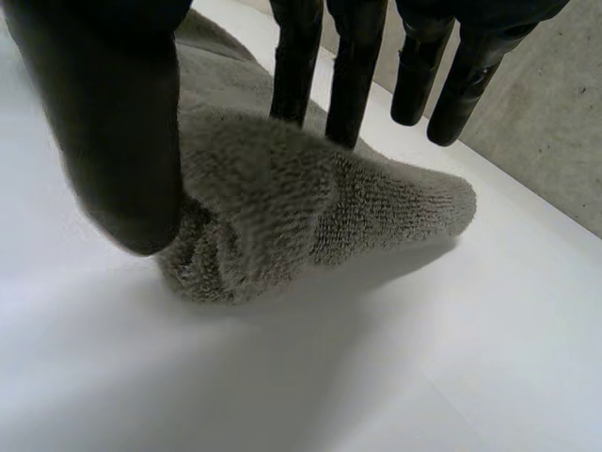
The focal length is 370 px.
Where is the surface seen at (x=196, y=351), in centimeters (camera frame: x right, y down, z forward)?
(-4.9, 6.2, 17.7)

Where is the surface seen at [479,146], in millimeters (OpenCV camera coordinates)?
(316, -133, 642)

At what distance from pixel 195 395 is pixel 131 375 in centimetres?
2.9

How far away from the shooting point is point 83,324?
16.9cm

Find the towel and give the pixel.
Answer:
[281, 208]

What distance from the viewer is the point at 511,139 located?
23.86 inches

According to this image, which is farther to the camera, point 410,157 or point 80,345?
point 410,157

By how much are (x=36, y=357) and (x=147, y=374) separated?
0.045 meters

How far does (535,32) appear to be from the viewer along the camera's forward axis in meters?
0.566

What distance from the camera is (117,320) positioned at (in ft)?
0.574

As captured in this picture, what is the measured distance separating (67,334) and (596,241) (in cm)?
61.9

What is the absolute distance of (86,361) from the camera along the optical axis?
158 mm

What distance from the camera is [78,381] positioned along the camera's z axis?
152 mm

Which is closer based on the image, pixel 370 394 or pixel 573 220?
pixel 370 394

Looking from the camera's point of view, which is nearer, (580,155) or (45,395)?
(45,395)

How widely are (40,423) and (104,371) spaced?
0.027 metres

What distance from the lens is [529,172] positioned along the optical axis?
1.949 ft

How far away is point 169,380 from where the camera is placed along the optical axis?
164 mm
